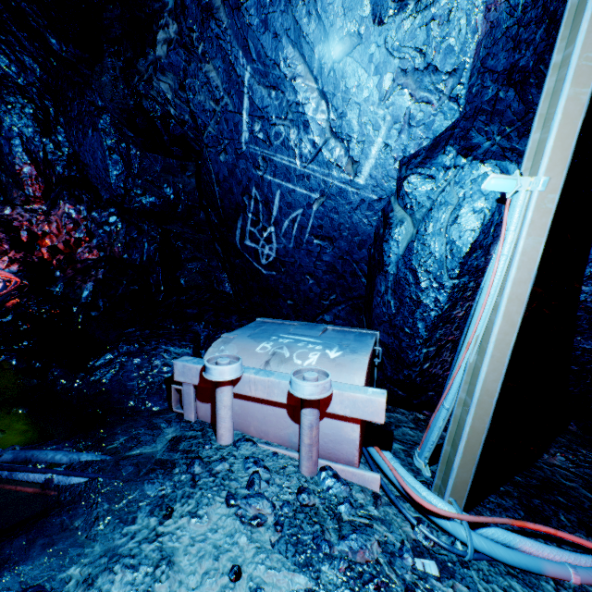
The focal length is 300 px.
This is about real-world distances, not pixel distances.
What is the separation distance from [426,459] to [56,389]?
3.22 metres

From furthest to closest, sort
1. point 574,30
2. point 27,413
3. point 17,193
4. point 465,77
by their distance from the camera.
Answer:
point 17,193 → point 27,413 → point 465,77 → point 574,30

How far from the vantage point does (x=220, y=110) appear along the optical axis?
2.79m

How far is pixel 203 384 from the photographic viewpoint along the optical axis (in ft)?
7.47

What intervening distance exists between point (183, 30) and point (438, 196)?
8.67ft

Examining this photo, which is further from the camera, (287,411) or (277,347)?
(277,347)

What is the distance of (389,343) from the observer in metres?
2.82

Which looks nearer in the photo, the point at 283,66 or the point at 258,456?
the point at 258,456

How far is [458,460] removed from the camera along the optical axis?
174 centimetres

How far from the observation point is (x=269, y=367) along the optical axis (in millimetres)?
2260

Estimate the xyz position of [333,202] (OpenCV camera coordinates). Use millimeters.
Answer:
(362, -908, 2863)

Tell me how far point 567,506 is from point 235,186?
3.85 metres

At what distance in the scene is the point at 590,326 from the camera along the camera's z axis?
2.21 m

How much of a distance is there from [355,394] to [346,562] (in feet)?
2.64

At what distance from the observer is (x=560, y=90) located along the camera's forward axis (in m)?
1.45

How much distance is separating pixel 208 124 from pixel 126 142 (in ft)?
8.23

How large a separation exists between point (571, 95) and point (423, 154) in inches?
39.4

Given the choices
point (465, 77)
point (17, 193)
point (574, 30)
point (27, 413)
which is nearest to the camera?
point (574, 30)

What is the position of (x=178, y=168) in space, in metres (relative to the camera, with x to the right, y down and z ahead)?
(-1.75, -1.89, 4.40)

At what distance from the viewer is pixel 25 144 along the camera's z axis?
5164 mm

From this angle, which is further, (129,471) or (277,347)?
(277,347)

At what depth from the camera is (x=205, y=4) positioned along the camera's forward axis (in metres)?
2.34

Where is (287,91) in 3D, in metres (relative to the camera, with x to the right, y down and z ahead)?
(-0.07, -1.71, 2.48)
